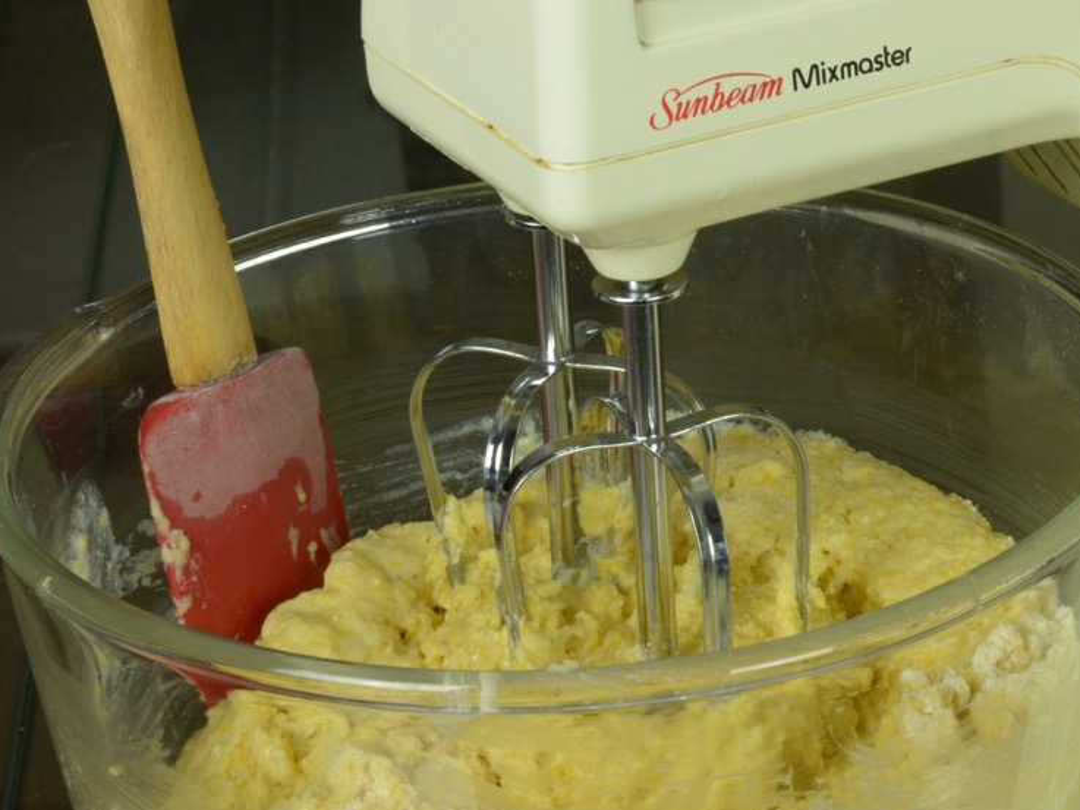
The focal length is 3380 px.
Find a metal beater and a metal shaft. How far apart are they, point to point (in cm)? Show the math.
Metal beater: at (624, 437), depth ~ 71.2 cm
Metal shaft: at (648, 456), depth ~ 71.7 cm
Gap across the image ~ 0.6 cm
Depth gap = 71.7 - 71.2 = 0.5 cm
Total distance = sqrt(gap across the image**2 + depth gap**2) = sqrt(0.6**2 + 0.5**2) = 0.8 cm
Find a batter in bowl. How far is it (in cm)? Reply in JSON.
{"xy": [627, 801], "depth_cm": 68.7}
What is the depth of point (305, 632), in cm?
75.7
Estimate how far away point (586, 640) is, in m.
0.768
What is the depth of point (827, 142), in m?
0.666
